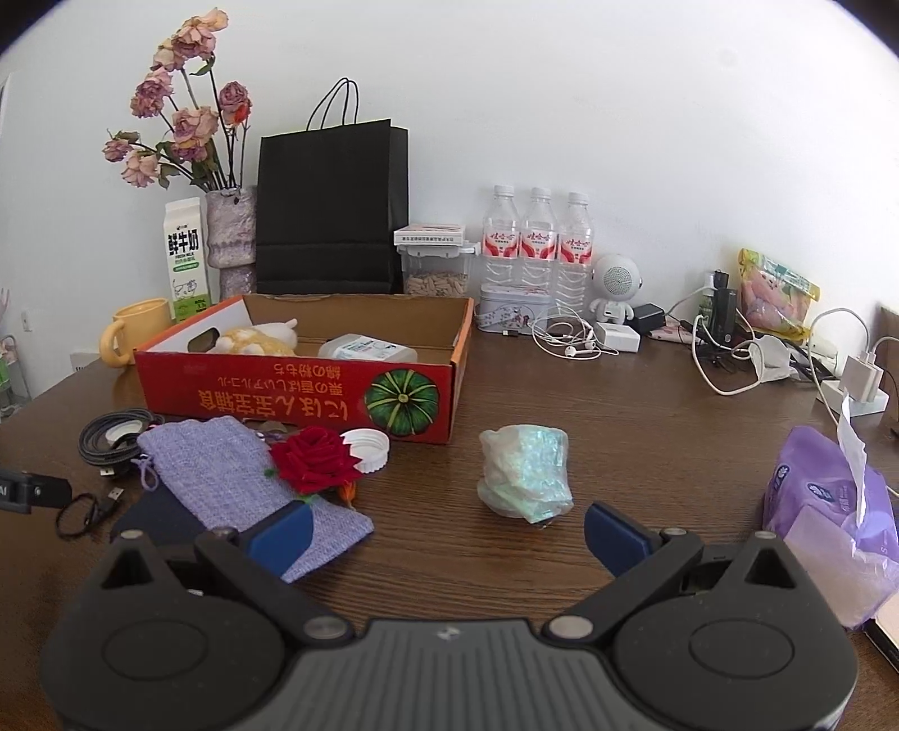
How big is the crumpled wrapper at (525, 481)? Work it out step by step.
Actual span ≈ 5.7 cm
Edges: (525, 424), (525, 521)
Span in pixels = 521 - 424 = 97 px
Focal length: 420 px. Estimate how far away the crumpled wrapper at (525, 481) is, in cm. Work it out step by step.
Distance from the camera = focal length * actual span / span in pixels = 420 * 5.7 / 97 = 24.7 cm
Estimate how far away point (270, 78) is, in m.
0.575
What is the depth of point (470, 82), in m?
0.559
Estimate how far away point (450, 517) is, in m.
0.266
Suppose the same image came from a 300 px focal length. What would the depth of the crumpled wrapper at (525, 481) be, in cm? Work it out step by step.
Distance from the camera = focal length * actual span / span in pixels = 300 * 5.7 / 97 = 17.6 cm
